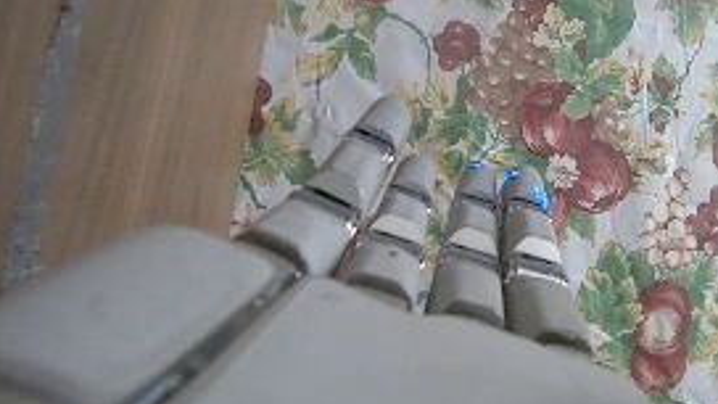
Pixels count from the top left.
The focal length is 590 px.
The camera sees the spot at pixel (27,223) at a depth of 28 centimetres.
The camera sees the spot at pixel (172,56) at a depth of 37 centimetres.
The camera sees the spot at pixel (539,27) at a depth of 51 centimetres.
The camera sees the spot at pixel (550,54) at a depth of 51 centimetres.
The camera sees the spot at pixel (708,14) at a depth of 49 centimetres.
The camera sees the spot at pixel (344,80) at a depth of 53 centimetres.
